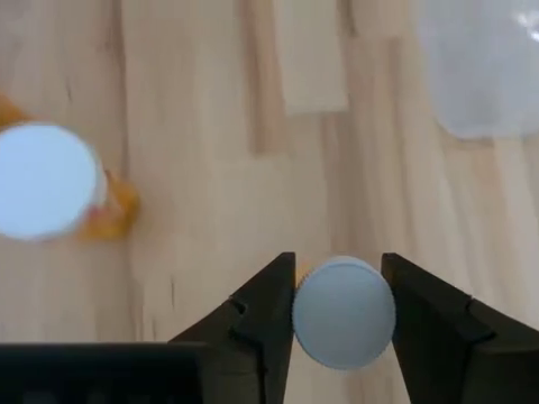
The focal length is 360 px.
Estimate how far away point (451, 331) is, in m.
0.07
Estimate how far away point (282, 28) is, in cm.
23.5
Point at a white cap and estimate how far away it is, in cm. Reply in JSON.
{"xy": [35, 174], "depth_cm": 13.8}
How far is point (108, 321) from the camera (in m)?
0.19
